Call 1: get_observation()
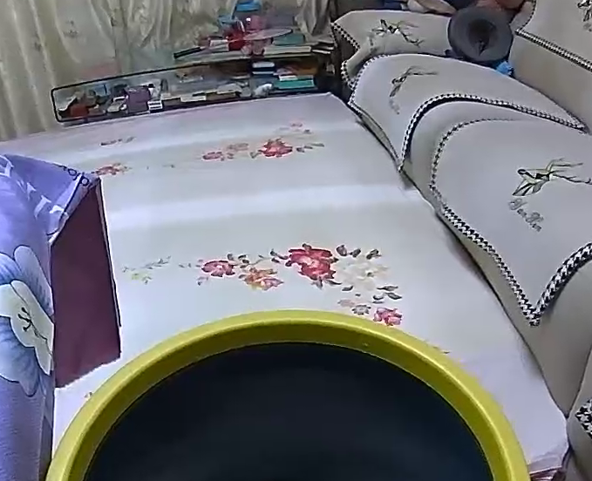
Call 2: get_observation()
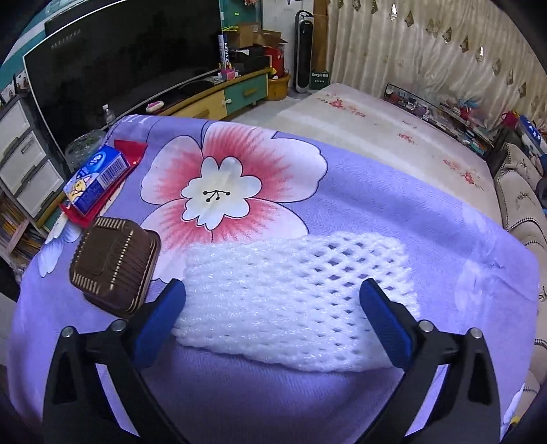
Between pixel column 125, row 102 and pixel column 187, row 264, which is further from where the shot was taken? Pixel column 125, row 102
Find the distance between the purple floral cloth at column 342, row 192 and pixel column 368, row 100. About 2.0 metres
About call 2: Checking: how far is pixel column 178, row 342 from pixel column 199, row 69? About 1.8 metres
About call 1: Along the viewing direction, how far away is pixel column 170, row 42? About 2.6 metres
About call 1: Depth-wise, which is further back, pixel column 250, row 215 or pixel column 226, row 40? Pixel column 226, row 40
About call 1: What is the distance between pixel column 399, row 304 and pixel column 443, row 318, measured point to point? About 0.1 metres
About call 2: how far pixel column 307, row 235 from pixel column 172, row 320 About 0.1 metres
